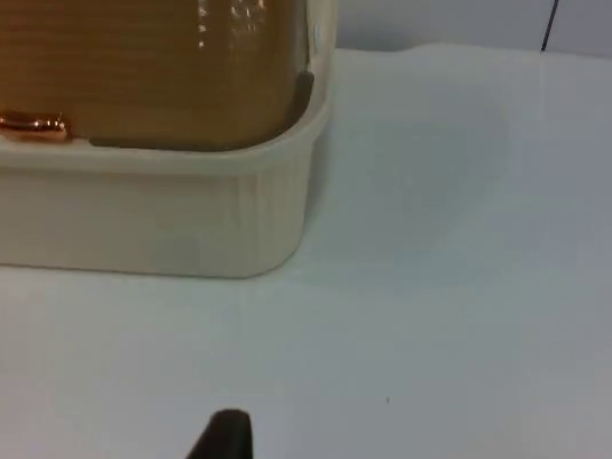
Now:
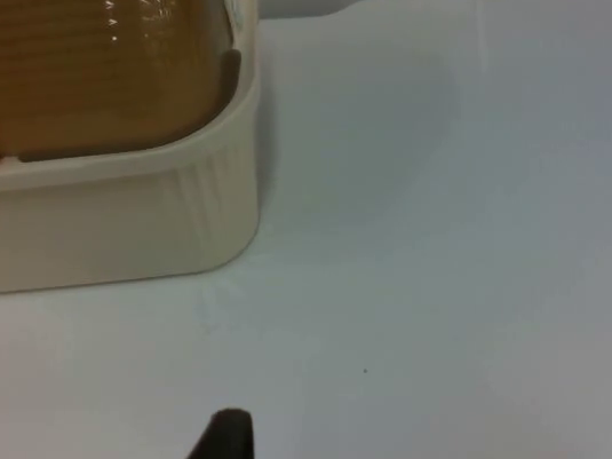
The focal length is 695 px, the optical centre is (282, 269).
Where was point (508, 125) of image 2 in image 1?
[557, 185]
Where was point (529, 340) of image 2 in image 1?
[550, 397]
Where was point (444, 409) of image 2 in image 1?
[458, 450]
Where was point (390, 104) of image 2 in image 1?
[444, 147]
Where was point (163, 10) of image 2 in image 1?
[251, 26]
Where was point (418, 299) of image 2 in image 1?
[446, 339]
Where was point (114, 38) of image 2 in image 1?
[201, 44]
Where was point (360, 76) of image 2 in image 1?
[419, 115]
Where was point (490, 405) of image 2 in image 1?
[503, 454]
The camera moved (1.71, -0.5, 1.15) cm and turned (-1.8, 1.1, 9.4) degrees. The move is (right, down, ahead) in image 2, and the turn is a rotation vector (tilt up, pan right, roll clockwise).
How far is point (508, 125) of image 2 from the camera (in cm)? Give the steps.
Match in image 1: (557, 185)
Lens distortion: small
Corrected for the turn = (557, 185) rotated by (1.8, -1.1, -9.4) degrees = (524, 121)
Shift in x = 524 - 508 = 16 px
Pixels from centre = 524 - 282 = 242 px
Depth = (focal length × move right - pixels from centre × move ahead) / shift = (695 × 1.71 - 242 × 1.15) / 16 = (1188.45 - 278.3) / 16 = 910.15 / 16 = 56.9 cm
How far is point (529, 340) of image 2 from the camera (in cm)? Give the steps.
Match in image 1: (550, 397)
Lens distortion: small
Corrected for the turn = (550, 397) rotated by (1.8, -1.1, -9.4) degrees = (549, 330)
Shift in x = 549 - 529 = 20 px
Pixels from centre = 549 - 282 = 267 px
Depth = (focal length × move right - pixels from centre × move ahead) / shift = (695 × 1.71 - 267 × 1.15) / 20 = (1188.45 - 307.05) / 20 = 881.4 / 20 = 44.1 cm
